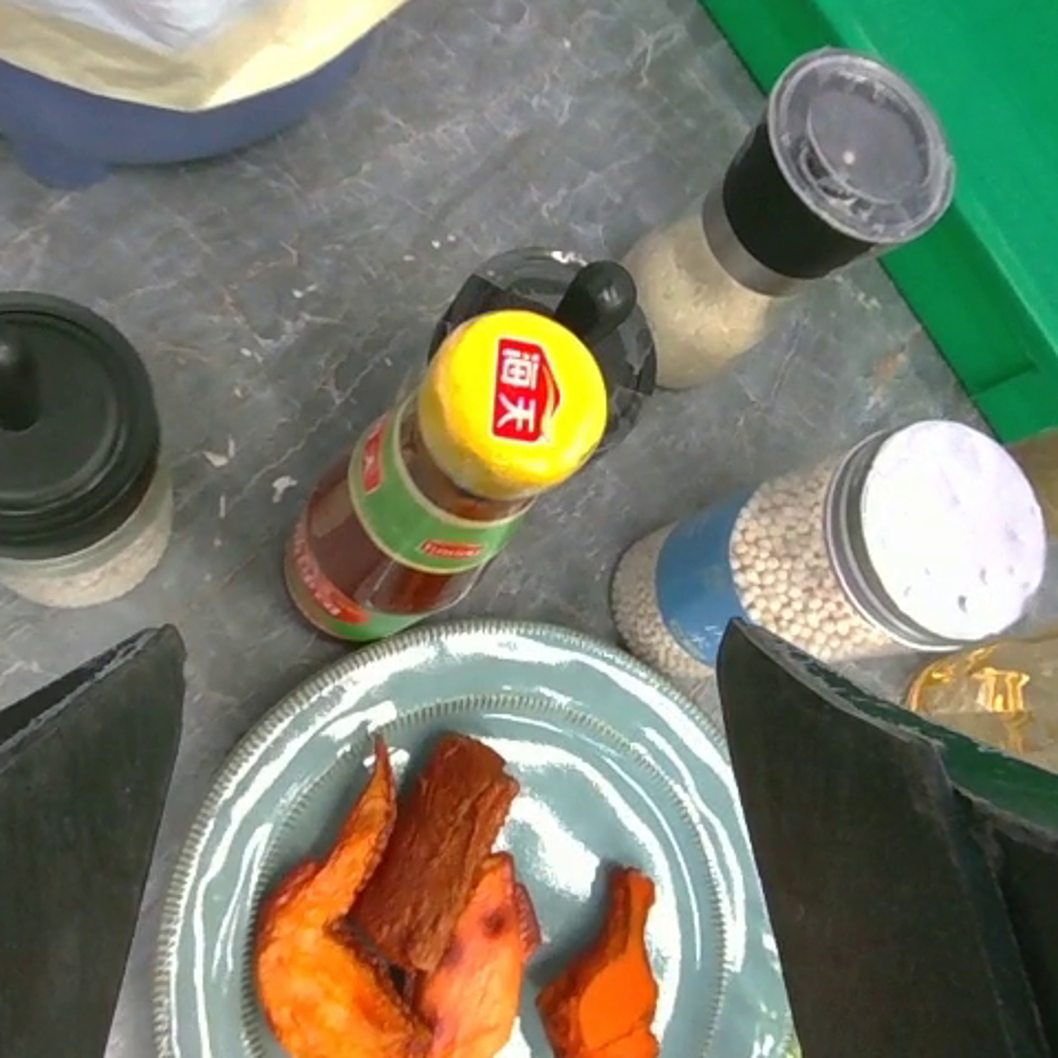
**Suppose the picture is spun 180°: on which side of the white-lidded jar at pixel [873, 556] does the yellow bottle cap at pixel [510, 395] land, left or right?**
right

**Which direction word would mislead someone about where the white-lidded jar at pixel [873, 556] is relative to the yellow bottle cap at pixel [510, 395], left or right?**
left

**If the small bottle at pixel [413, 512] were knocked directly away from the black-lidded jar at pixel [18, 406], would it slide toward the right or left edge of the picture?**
right

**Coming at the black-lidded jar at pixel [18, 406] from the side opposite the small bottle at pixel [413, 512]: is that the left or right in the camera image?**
left

